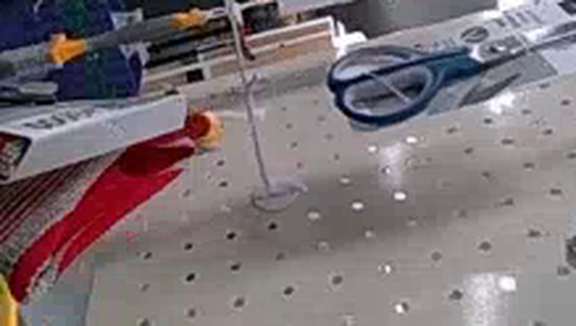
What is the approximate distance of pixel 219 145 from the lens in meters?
0.476

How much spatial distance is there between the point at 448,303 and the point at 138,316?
0.579 ft

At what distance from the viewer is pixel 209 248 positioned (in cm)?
37.7

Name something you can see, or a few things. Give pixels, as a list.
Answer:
- gloves (85, 227)
- card (64, 132)

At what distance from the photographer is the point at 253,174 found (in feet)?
1.425

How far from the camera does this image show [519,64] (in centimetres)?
34.6

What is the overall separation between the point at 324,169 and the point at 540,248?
0.493ft

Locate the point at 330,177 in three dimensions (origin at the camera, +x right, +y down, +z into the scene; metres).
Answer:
(0.029, 0.010, 0.418)

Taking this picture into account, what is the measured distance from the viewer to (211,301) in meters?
0.341

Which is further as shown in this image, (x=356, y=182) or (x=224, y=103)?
(x=224, y=103)

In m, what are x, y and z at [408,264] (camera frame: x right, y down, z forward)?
(0.068, 0.058, 0.341)

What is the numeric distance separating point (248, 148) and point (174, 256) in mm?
123

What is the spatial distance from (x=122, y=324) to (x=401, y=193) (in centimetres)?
19.8

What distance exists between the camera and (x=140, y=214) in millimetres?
418

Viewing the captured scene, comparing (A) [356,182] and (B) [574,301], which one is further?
(A) [356,182]

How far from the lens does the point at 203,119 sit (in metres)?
0.359

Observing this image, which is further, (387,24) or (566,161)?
(387,24)

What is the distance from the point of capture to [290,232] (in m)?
0.377
